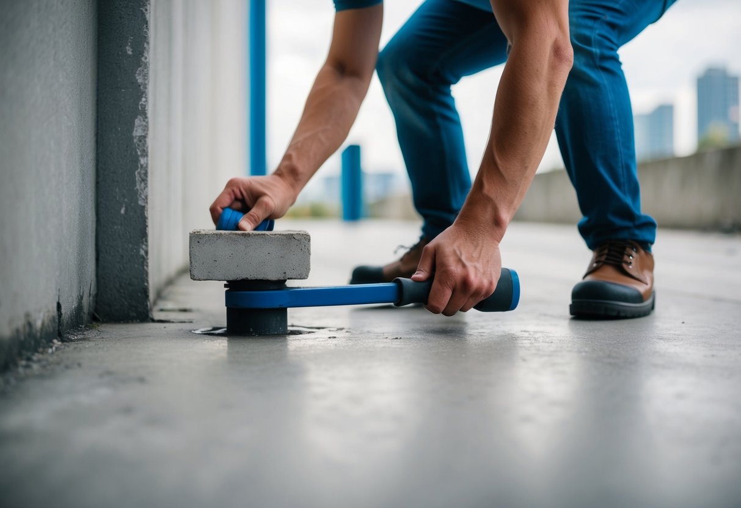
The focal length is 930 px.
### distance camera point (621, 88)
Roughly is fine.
Maybe 1.6 m.

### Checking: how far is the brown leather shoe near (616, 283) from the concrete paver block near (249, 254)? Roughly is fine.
Roughly 0.7 m in a straight line.

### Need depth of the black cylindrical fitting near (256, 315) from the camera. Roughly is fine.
I'd estimate 1.3 m.

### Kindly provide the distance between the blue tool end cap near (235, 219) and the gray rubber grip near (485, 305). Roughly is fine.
About 0.4 m.

